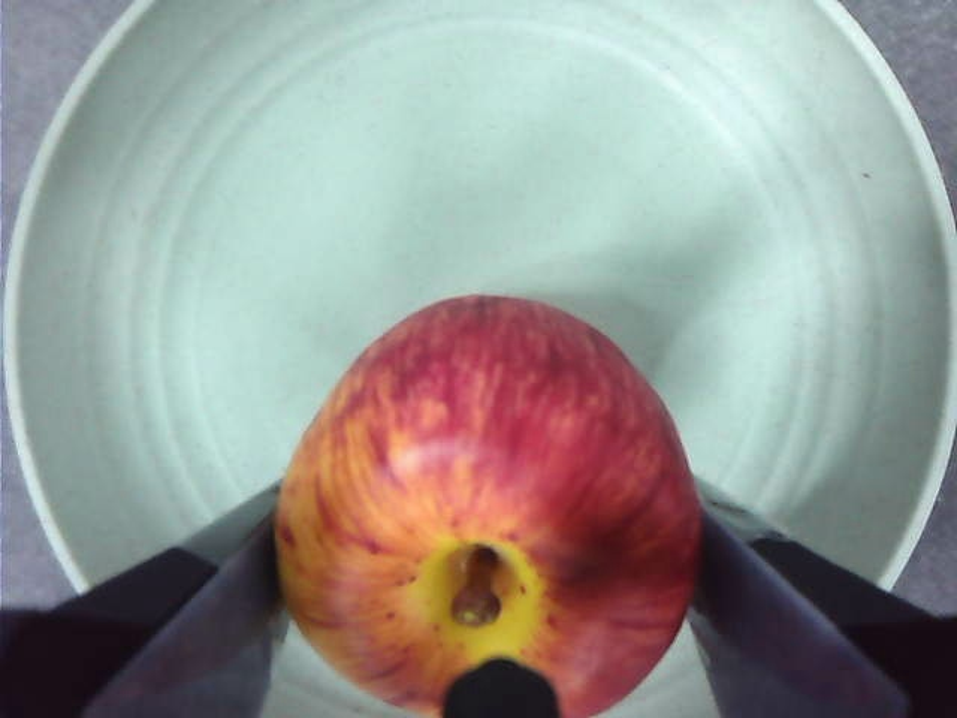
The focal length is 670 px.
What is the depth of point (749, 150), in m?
0.163
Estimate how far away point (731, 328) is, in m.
0.162
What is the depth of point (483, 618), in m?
0.097
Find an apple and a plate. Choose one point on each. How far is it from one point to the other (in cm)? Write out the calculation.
Apple: pixel (489, 500), depth ~ 8.7 cm
Plate: pixel (266, 178), depth ~ 17.3 cm
Difference across the image ~ 8.6 cm
Depth difference = 17.3 - 8.7 = 8.6 cm
Total distance = sqrt(difference across the image**2 + depth difference**2) = sqrt(8.6**2 + 8.6**2) = 12.2 cm
